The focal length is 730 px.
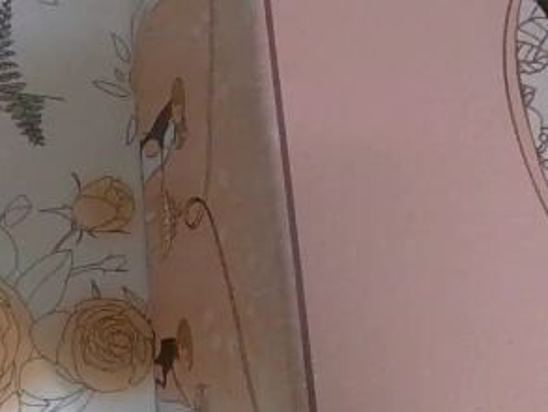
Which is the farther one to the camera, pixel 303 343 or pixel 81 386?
pixel 81 386

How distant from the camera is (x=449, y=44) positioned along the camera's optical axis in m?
0.165

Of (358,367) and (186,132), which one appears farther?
(186,132)

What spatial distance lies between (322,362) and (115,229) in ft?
0.326

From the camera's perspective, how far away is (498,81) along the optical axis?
6.64 inches

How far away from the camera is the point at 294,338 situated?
0.415 feet

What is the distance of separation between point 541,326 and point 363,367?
44 millimetres

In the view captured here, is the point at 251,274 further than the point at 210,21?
No

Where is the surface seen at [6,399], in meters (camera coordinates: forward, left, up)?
(0.180, 0.069, -0.050)

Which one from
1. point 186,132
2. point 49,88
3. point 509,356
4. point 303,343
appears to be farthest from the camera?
point 49,88

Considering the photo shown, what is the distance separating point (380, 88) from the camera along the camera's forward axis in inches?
6.01

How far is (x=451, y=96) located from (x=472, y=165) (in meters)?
0.016

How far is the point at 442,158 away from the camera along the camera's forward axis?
15.4 centimetres

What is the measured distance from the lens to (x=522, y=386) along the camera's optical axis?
0.146 meters

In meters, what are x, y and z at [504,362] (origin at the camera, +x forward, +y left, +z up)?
(0.146, -0.044, -0.030)

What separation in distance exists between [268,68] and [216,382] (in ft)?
0.219

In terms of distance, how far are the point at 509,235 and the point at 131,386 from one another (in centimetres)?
10.5

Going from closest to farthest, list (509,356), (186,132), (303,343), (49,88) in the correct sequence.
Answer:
(303,343) → (509,356) → (186,132) → (49,88)

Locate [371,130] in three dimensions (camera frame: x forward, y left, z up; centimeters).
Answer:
(14.8, -1.9, 1.5)

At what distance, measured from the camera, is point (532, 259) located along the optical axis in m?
0.158

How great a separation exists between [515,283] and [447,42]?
0.054 m

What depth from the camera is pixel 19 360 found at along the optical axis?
0.605 ft

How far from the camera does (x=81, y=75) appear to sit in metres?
0.217
